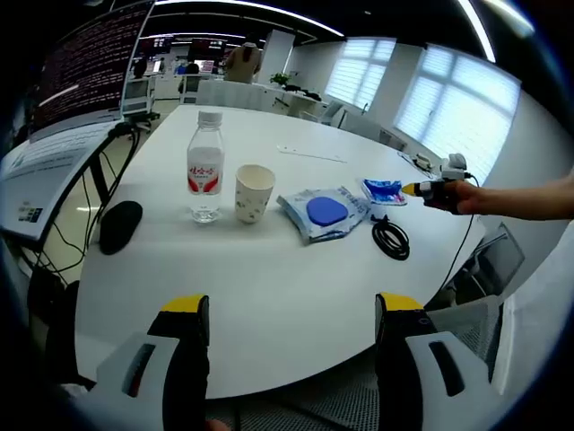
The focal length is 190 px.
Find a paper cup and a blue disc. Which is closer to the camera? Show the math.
Paper cup: pixel (256, 180), depth ≈ 29.9 cm
Blue disc: pixel (326, 211), depth ≈ 38.8 cm
Comparison: 29.9 < 38.8
Closer: paper cup
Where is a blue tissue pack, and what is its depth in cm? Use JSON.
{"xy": [339, 222], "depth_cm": 38.7}
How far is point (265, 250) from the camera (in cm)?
28.5
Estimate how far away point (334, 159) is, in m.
0.69
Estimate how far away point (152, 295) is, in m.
0.17
